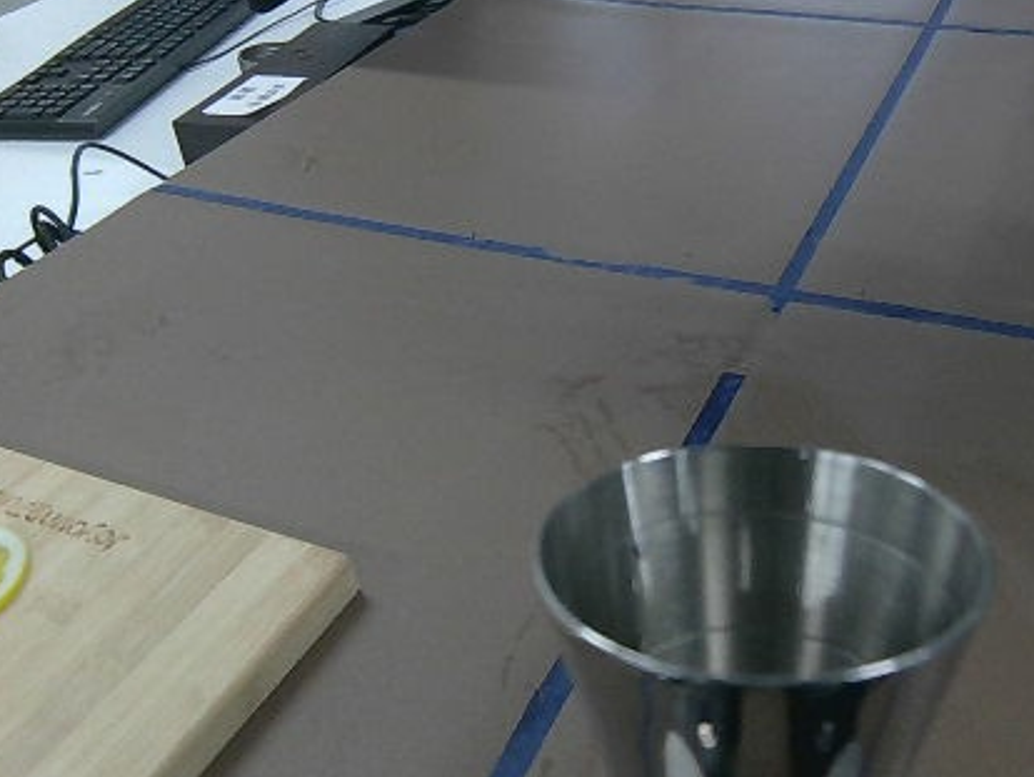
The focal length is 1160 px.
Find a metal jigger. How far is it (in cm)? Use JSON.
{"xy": [770, 608], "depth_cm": 18.9}
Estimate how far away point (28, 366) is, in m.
0.550
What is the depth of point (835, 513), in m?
0.188
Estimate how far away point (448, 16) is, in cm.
95.3
